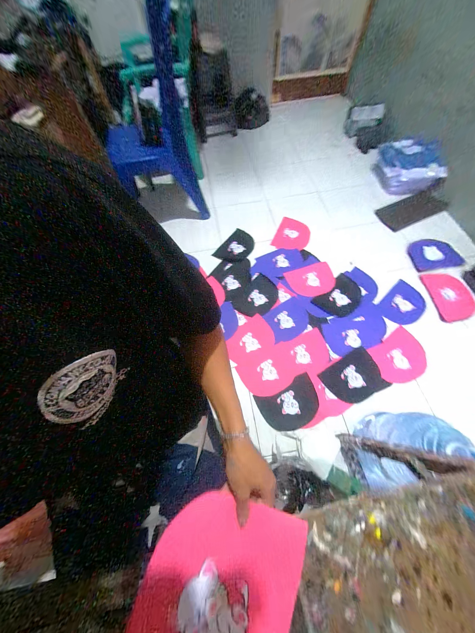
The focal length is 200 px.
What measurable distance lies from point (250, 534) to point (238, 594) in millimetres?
67

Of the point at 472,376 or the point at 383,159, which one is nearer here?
the point at 472,376

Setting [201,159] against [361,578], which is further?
[201,159]

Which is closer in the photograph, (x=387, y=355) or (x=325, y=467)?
(x=325, y=467)

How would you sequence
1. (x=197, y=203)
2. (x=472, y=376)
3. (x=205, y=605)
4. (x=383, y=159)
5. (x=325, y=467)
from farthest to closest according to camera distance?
(x=383, y=159) → (x=197, y=203) → (x=472, y=376) → (x=325, y=467) → (x=205, y=605)

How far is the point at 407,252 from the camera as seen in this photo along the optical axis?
4.642 ft

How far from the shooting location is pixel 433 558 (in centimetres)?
29.4

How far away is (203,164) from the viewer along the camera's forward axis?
1.738 meters

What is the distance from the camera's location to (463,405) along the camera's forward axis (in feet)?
3.247

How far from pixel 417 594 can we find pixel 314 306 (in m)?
1.020

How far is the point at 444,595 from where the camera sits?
0.280 m

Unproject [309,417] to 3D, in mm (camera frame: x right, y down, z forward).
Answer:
(329, 461, 934)

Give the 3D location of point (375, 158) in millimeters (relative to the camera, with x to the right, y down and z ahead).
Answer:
(1174, -1353, 1743)

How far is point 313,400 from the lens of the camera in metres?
0.971

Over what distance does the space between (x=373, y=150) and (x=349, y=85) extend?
1.823ft

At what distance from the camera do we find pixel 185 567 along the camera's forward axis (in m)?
0.300

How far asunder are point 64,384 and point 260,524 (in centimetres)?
35.7

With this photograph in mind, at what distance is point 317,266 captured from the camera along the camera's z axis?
1.272 m

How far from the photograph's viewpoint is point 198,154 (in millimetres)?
1732

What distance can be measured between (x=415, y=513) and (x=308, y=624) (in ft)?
0.701

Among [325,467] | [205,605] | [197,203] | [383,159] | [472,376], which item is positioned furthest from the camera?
[383,159]

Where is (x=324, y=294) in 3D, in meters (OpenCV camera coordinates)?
(0.513, -0.129, 1.198)

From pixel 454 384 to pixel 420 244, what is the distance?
89.2 centimetres
